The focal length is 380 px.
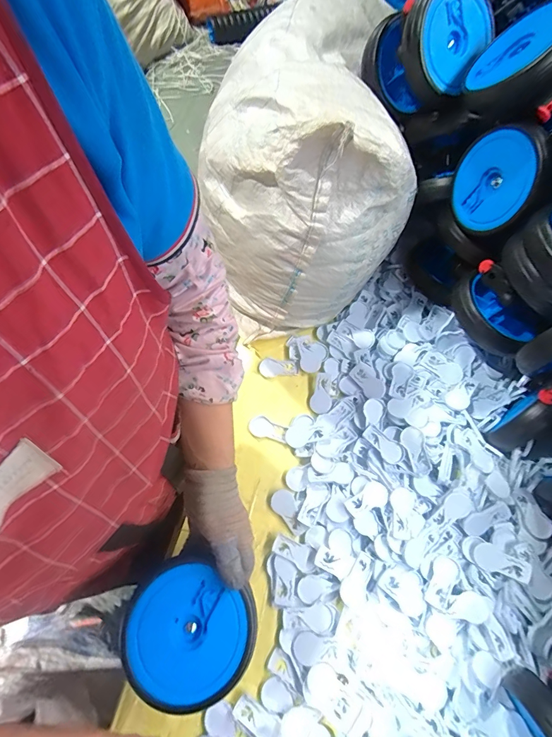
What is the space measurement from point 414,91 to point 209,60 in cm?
225.2

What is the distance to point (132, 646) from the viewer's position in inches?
14.42

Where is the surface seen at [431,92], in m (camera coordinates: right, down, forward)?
(0.211, -0.374, 0.510)

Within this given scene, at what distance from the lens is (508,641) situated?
1.472 feet

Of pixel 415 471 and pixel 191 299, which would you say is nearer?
pixel 191 299

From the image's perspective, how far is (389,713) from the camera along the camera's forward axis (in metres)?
0.439

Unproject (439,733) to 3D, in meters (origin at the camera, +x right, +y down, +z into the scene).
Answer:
(0.184, 0.412, 0.424)

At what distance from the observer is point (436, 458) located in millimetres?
541

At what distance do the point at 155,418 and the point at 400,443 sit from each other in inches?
14.67

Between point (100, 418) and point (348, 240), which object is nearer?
point (100, 418)

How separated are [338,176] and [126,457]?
361 millimetres

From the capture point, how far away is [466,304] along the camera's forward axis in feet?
1.691

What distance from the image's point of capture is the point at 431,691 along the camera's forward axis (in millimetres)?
443

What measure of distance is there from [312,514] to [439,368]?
29.6 centimetres

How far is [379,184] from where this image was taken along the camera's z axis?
16.81 inches

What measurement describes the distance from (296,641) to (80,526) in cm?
33.5

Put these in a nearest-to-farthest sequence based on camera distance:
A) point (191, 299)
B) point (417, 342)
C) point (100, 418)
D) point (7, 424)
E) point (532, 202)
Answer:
1. point (7, 424)
2. point (100, 418)
3. point (191, 299)
4. point (532, 202)
5. point (417, 342)

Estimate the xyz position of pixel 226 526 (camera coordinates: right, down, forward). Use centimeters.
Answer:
(-5.0, 16.1, 38.2)

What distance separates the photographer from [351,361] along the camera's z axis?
0.623 m

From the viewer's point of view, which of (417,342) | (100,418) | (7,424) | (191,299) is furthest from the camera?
(417,342)

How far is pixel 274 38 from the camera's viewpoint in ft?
1.882

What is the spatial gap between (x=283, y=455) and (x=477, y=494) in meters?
0.275

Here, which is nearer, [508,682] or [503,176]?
[508,682]
